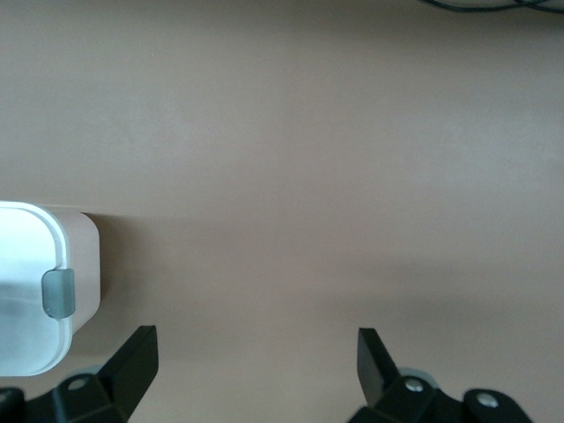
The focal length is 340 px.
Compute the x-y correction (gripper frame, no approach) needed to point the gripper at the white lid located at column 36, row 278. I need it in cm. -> left 31.2cm, down 5.8cm
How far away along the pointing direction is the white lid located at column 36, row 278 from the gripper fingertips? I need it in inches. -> 10.9in
